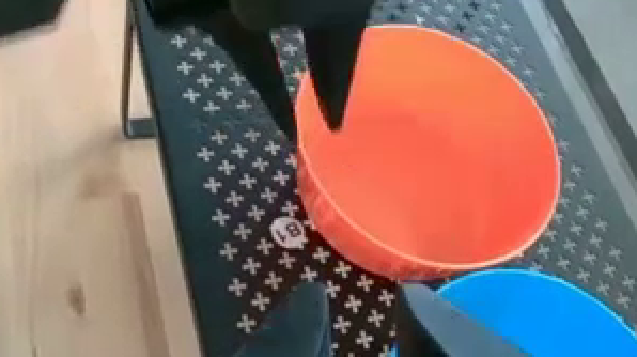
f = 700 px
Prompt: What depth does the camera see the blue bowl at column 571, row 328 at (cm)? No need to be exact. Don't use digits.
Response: Twenty-eight centimetres

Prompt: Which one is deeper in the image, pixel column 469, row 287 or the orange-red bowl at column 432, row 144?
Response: The orange-red bowl at column 432, row 144

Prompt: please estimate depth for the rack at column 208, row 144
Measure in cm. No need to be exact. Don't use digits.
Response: Thirty-two centimetres

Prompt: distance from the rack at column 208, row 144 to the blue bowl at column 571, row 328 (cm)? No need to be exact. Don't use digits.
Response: Seventeen centimetres

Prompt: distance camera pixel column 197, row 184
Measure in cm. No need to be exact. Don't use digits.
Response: Thirty-one centimetres

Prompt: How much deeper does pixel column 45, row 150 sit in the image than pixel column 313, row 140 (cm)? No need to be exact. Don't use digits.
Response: Fourteen centimetres

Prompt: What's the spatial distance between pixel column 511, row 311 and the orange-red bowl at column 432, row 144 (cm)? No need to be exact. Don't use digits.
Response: Ten centimetres

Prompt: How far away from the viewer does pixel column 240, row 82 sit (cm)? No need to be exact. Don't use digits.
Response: Thirty-four centimetres

